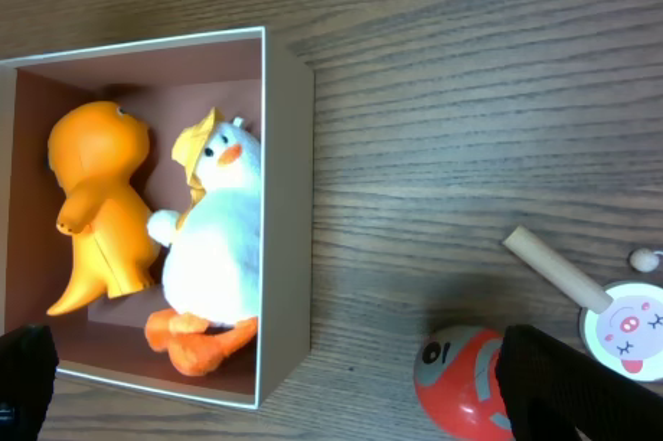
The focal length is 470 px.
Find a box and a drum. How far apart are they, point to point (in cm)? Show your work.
Box: at (288, 211), depth ≈ 27.0 cm
Drum: at (634, 329), depth ≈ 23.9 cm
Gap across the image ≈ 18.7 cm
Depth gap = 27.0 - 23.9 = 3.1 cm
Distance = √(gap across the image² + depth gap²) = √(18.7² + 3.1²) = 19.0 cm
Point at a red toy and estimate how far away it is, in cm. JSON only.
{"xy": [469, 376], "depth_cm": 22.4}
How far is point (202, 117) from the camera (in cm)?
34.9
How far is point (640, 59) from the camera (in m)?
0.25
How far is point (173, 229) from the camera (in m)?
0.29
